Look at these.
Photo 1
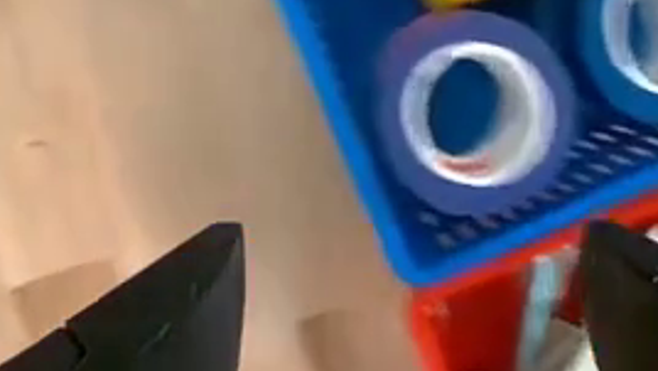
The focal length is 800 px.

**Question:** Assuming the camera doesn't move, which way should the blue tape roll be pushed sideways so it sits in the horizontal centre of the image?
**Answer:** Left

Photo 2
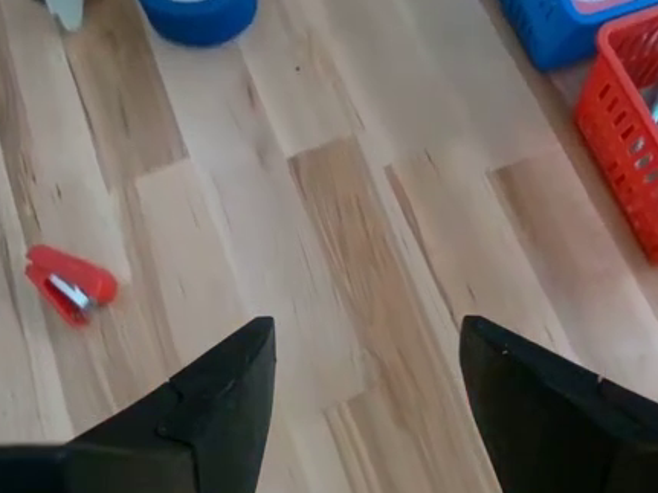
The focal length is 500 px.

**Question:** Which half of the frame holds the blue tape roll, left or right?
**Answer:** Left

